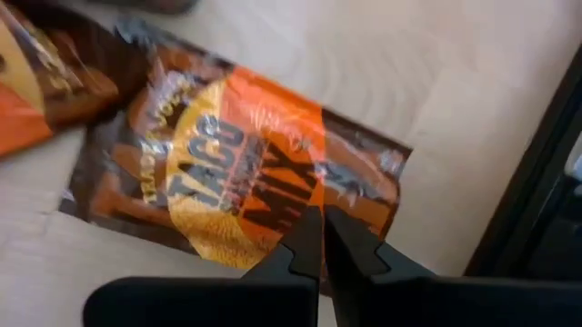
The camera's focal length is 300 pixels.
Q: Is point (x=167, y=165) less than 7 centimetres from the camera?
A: No.
